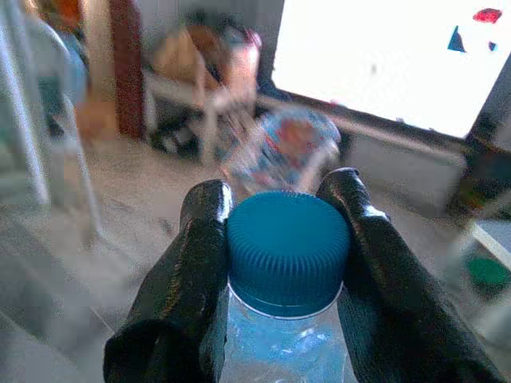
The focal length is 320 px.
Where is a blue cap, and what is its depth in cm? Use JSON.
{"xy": [288, 238], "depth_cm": 7.3}
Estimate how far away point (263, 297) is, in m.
0.071
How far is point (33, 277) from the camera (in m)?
0.970
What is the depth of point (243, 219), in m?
0.079
